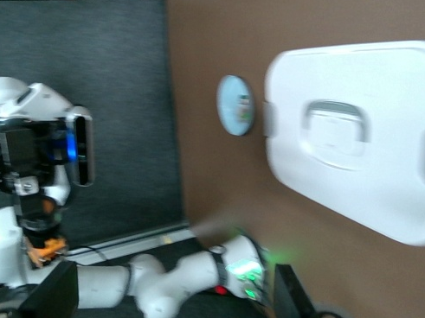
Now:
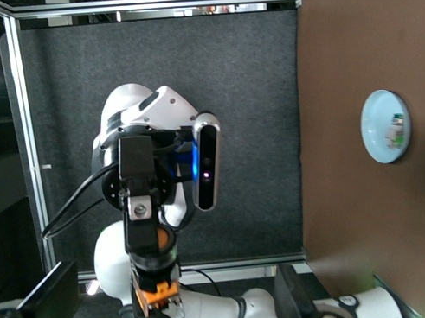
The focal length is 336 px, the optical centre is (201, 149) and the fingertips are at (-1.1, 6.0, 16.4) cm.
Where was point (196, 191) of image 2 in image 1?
[76, 171]
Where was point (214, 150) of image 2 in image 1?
[85, 136]
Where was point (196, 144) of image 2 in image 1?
[71, 132]
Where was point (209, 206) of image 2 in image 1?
[86, 182]
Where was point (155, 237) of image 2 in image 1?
[41, 204]
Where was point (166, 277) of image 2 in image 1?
[54, 236]
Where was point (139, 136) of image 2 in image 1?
[21, 129]
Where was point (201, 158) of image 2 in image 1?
[77, 143]
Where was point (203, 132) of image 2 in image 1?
[78, 122]
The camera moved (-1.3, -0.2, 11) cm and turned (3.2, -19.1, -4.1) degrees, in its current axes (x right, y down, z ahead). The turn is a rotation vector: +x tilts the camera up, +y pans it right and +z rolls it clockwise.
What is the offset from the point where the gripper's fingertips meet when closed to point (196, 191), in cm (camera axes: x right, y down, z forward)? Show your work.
In image 1: (76, 171)
Lens distortion: small
Without the rotation = (76, 171) rotated by (-3.2, 19.1, 4.1) degrees = (191, 183)
Disparity in y = 183 - 191 = -8 px, too small to triangulate
Depth by eye ≈ 37.7 cm
Right of the camera = (x - centre x) × depth / focal length = (196 - 201) × 37.7 / 336 = -0.6 cm
Down from the camera = (y - centre y) × depth / focal length = (191 - 149) × 37.7 / 336 = 4.7 cm
Offset = (right, down, depth) - fingertips = (-0.6, 4.7, 37.7) - (-1.1, 6.0, 16.4) = (0.5, -1.3, 21.3) cm
If I closed now, would that point be between the fingertips? no
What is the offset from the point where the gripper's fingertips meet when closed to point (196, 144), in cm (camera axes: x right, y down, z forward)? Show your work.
In image 1: (71, 132)
Lens distortion: small
Without the rotation = (71, 132) rotated by (-3.2, 19.1, 4.1) degrees = (190, 147)
Disparity in x = 190 - 196 = -6 px, too small to triangulate
Depth by eye ≈ 35.4 cm
Right of the camera = (x - centre x) × depth / focal length = (196 - 201) × 35.4 / 336 = -0.5 cm
Down from the camera = (y - centre y) × depth / focal length = (144 - 149) × 35.4 / 336 = -0.5 cm
Offset = (right, down, depth) - fingertips = (-0.5, -0.5, 35.4) - (-1.1, 6.0, 16.4) = (0.6, -6.5, 19.0) cm
If I closed now, would that point be between the fingertips? no
